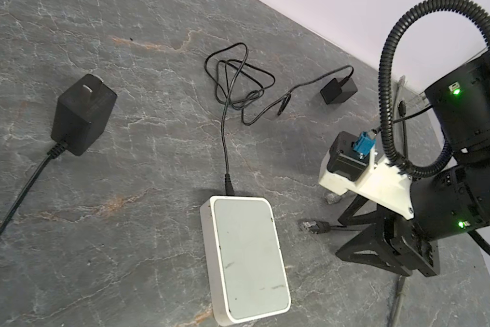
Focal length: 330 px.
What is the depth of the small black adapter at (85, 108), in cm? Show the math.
Real size ≈ 5.7 cm
Opposite edges: (56, 141), (106, 86)
Apparent size = sqrt((106 - 56)^2 + (141 - 86)^2) = 74 px
Depth = focal length * real size / apparent size = 330 * 5.7 / 74 = 25.4 cm
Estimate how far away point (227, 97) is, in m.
0.391
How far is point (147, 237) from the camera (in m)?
0.270
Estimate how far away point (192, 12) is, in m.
0.419
